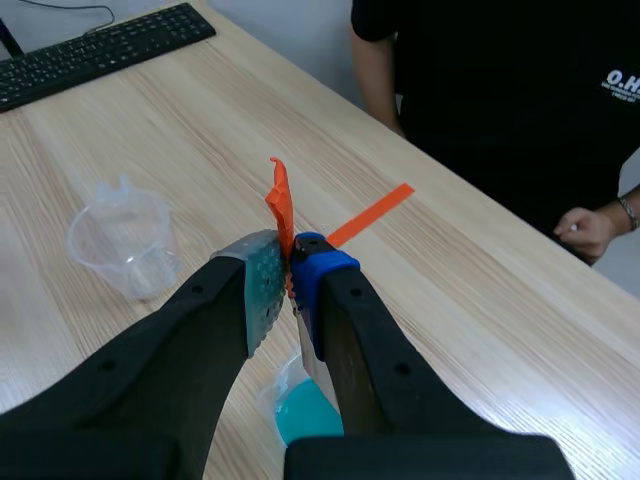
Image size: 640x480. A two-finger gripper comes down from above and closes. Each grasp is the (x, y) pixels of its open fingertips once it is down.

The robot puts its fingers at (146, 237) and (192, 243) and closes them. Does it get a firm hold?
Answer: Yes

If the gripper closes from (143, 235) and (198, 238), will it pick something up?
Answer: Yes

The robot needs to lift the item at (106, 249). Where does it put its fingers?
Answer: [[141, 247], [199, 218]]

